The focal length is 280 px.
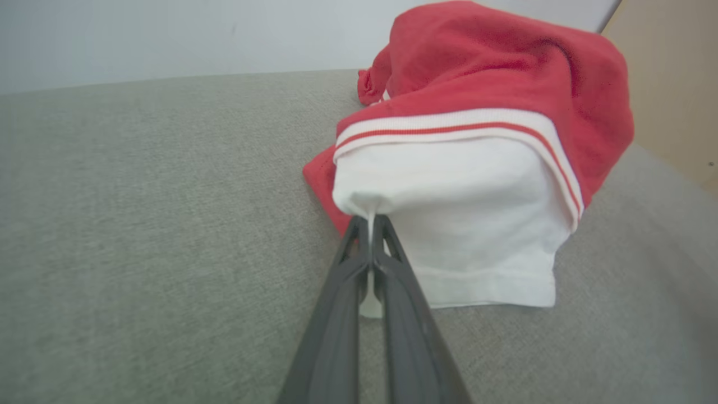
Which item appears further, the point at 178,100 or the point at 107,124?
the point at 178,100

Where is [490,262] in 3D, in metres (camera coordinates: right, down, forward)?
(0.065, 0.025, 0.136)

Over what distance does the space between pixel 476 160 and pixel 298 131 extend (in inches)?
5.89

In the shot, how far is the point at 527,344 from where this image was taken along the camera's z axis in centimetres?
13.9

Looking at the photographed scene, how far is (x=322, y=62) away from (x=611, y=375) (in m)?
0.573

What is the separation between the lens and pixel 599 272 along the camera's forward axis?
0.194 metres

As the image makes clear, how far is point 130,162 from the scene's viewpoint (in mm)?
153

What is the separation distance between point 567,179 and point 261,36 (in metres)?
0.489

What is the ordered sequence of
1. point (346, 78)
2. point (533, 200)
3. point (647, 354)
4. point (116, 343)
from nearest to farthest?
point (116, 343), point (533, 200), point (647, 354), point (346, 78)

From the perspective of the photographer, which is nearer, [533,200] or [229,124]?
[533,200]

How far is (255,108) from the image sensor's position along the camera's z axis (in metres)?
0.233

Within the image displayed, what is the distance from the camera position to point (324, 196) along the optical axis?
6.15 inches

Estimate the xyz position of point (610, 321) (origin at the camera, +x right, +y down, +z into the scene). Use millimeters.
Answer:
(159, 69, 167)

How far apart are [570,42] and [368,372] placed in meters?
0.185

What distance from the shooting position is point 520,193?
0.116 metres

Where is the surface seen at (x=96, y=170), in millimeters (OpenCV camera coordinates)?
(-146, -24, 143)

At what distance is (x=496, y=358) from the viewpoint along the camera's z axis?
0.129 m

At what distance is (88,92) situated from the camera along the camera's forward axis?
203 mm

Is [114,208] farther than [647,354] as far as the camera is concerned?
No

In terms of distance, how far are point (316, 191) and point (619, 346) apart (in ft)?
0.673

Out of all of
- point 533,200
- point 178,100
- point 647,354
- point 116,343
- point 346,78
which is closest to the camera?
point 116,343

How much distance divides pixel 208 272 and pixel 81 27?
43.3 cm

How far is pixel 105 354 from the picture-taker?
0.090 meters
